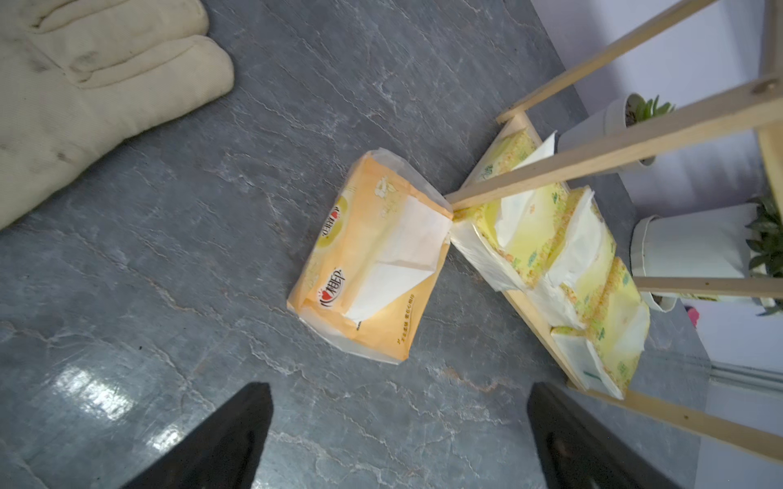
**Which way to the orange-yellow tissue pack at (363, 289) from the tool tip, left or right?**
left

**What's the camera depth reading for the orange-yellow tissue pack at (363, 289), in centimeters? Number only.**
21.0

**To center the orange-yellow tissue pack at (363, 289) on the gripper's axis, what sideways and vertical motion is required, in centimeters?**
left by 2.4 / down by 3.8

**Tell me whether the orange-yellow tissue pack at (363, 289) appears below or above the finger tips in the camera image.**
above

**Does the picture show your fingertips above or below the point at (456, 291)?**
below

